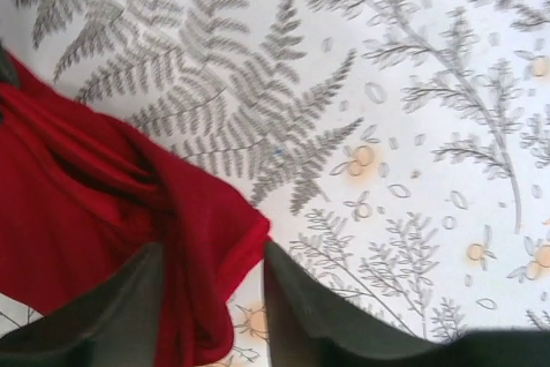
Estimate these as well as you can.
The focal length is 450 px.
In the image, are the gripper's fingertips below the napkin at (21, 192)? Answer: yes
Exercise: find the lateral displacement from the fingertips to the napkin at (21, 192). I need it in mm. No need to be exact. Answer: left by 69
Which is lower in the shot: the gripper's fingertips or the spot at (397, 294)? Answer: the spot at (397, 294)
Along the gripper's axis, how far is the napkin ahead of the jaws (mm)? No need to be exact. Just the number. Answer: 24
